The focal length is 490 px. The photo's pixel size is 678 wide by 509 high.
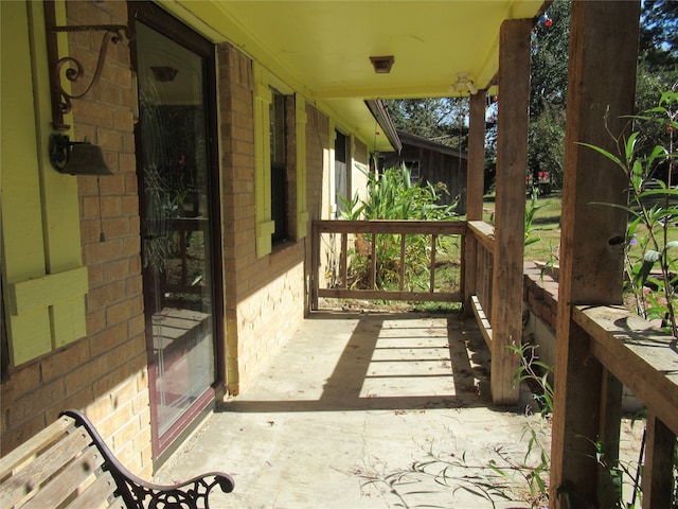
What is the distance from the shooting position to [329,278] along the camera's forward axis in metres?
6.47

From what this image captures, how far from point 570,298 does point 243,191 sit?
2.29 meters

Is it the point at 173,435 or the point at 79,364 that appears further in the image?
the point at 173,435

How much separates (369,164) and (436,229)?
24.0ft

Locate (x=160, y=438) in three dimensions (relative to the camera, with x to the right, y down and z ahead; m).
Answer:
(-0.89, 0.92, 2.47)

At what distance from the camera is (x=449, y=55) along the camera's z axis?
395 centimetres

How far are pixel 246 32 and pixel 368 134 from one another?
283 inches

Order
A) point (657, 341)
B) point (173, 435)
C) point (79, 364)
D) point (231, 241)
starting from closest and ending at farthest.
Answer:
point (657, 341)
point (79, 364)
point (173, 435)
point (231, 241)

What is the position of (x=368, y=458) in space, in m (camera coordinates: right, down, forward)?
(0.16, 1.09, 2.63)

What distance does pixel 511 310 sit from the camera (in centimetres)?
325

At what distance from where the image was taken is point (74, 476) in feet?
4.69

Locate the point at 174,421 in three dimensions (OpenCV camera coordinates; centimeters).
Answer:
(-89, 90, 265)

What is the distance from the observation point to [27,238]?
152cm

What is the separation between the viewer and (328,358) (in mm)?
4148

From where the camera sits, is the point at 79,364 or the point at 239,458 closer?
the point at 79,364

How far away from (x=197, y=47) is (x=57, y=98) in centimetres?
139

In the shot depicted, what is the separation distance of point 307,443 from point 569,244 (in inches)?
74.1

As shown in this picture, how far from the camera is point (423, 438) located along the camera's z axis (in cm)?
284

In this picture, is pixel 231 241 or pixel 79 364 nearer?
pixel 79 364

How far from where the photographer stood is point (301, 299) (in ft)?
17.1

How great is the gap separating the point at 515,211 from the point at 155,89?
2.22m

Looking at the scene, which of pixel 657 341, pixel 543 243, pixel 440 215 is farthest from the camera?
pixel 543 243

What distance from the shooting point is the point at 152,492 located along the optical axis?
1.56 meters
